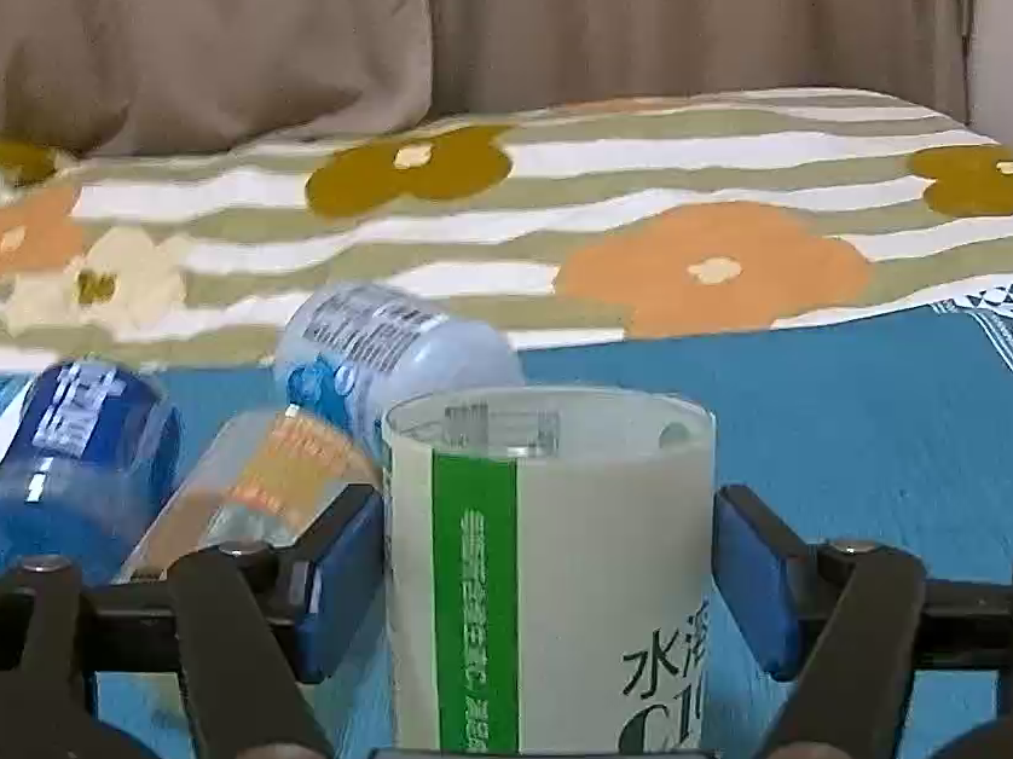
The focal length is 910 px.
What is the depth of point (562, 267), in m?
0.860
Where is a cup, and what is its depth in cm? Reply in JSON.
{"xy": [543, 517], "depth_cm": 11.4}
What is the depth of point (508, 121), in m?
1.214
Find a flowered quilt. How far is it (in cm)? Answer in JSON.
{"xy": [779, 206], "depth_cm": 92.4}
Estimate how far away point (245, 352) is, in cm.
80.3
